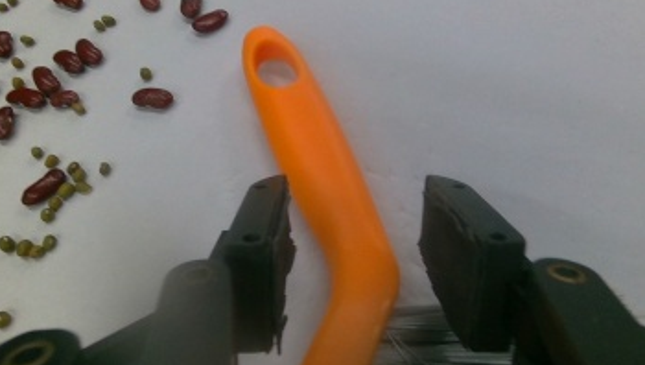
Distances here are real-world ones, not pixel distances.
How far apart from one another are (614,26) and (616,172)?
2.81 inches

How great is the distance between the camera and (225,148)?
0.146 meters

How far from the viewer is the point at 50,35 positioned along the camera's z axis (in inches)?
6.95

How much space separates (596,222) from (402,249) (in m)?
0.063

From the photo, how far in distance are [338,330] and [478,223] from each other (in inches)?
1.47

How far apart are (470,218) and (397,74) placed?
97mm

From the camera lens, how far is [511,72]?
0.157m

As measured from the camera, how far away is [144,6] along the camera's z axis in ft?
0.592

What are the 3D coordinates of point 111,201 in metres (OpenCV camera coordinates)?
(-0.073, 0.007, 0.138)

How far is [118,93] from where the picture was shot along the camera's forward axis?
16.0 cm

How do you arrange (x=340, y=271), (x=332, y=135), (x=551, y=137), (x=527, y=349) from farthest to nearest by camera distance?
(x=551, y=137), (x=332, y=135), (x=340, y=271), (x=527, y=349)

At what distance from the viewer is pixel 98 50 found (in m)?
0.167

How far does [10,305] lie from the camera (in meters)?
0.123

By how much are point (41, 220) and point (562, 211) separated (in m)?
0.173

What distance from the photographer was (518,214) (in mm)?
130

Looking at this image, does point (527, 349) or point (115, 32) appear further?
point (115, 32)

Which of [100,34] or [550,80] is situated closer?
[550,80]

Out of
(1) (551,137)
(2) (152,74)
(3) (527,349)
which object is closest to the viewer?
(3) (527,349)

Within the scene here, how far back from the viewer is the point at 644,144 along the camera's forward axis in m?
0.140

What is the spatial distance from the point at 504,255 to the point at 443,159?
76mm

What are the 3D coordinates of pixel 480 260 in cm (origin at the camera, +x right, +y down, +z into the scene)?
(2.7, 1.4, 6.9)

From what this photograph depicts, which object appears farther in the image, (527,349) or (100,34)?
(100,34)

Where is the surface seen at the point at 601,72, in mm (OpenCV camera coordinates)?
(108, -43, 155)
